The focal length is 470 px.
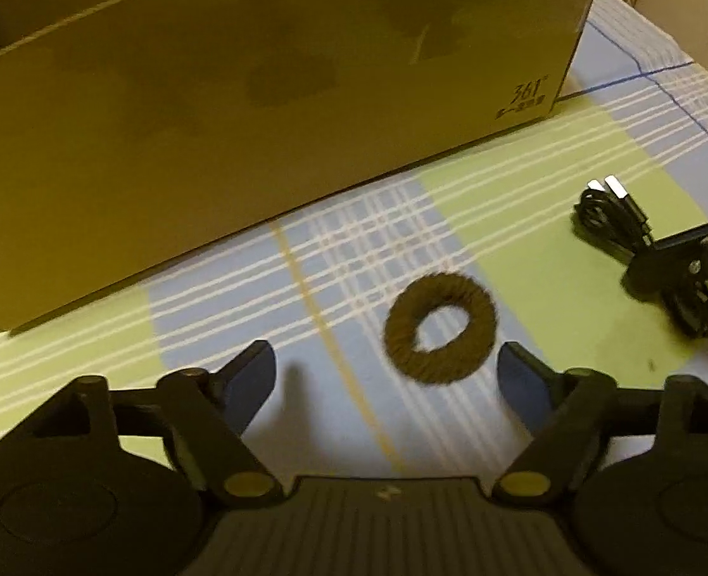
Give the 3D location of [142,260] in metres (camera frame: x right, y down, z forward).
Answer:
(-0.095, -0.011, 0.197)

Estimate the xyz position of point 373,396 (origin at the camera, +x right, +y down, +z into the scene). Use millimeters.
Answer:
(7, 43, 183)

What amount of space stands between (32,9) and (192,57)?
233 mm

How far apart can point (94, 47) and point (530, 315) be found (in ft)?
0.64

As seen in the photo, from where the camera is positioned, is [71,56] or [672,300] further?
[672,300]

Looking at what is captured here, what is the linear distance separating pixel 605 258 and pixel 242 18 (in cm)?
19.3

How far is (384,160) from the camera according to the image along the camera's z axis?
8.66 inches

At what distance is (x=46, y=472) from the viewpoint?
0.194ft

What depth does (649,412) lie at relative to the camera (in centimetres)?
8.1

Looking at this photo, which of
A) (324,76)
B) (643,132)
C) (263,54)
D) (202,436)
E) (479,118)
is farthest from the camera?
(643,132)

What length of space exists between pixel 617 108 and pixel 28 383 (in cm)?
37.8

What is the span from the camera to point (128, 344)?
7.63 inches

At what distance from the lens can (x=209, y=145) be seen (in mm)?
162

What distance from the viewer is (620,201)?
191mm

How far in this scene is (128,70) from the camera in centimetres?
11.9

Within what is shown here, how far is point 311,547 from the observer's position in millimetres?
53

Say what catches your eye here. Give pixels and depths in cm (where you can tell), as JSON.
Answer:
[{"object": "open cardboard box", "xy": [249, 99], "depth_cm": 15.2}, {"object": "cable", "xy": [613, 212]}, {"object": "brown woven ring", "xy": [440, 329]}]

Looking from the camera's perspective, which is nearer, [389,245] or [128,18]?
[128,18]
